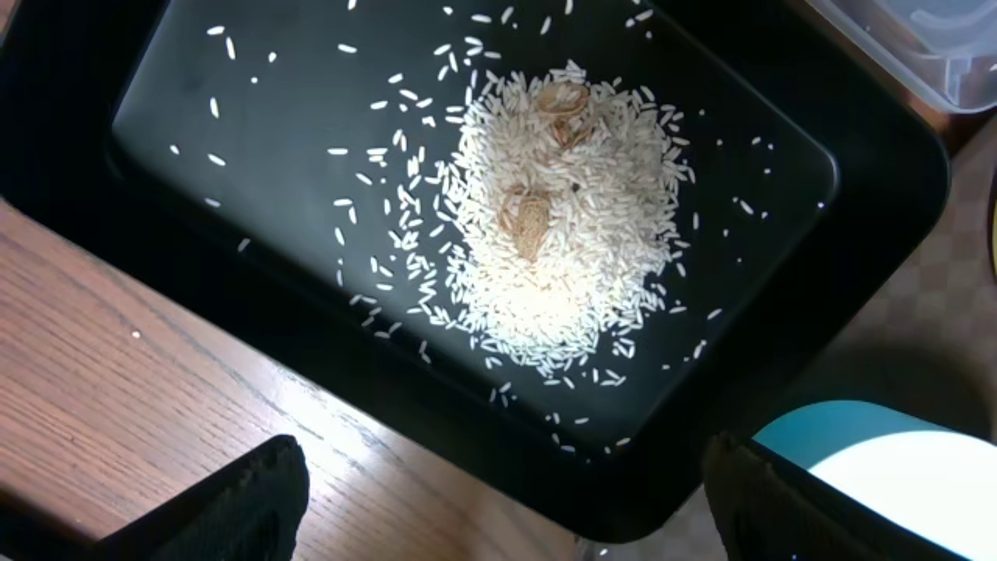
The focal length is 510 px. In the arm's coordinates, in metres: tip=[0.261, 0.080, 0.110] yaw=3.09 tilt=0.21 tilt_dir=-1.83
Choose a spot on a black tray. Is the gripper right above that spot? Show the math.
Black tray: pixel (852, 189)
Spot straight below the gripper: (487, 294)
Gap right in the image ≈ 0.143 m
Gap up in the image ≈ 0.044 m
Image right, in the arm's axes = (cos(yaw), sin(yaw)) = (cos(3.09), sin(3.09)) = (-0.999, 0.052)
Image up, in the arm's axes = (-sin(yaw), cos(yaw)) = (-0.052, -0.999)
Move = gap right × image right + gap up × image up = 0.143 × (-0.999, 0.052) + 0.044 × (-0.052, -0.999) = (-0.145, -0.037) m
Target = tip + move = (0.261, 0.080) + (-0.145, -0.037) = (0.116, 0.043) m
Length of the move = √((-0.145)² + (-0.037)²) = 0.150 m
Lined up (within 0.02 m)? 0.150 ≥ 0.02, so no
